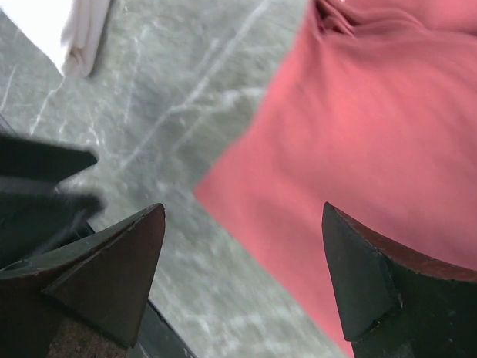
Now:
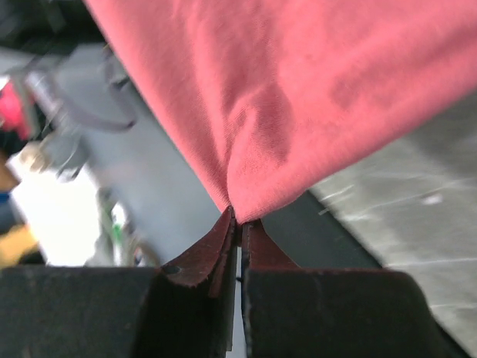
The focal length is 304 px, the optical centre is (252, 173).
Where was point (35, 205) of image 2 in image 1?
out of view
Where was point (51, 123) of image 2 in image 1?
out of view
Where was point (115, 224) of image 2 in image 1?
out of view
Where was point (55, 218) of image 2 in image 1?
out of view
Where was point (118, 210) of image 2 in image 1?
out of view
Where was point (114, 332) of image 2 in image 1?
on the gripper
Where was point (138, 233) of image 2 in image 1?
out of view
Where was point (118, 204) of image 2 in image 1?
out of view
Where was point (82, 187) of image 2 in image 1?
out of view
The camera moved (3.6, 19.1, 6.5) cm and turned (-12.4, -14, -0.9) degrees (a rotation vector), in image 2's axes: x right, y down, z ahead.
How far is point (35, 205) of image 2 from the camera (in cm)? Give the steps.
Same point in image 1: out of view, so can't triangulate
Depth by eye ≈ 166.5 cm
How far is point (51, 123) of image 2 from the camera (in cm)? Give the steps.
Same point in image 1: out of view, so can't triangulate
Depth by eye ≈ 90.0 cm
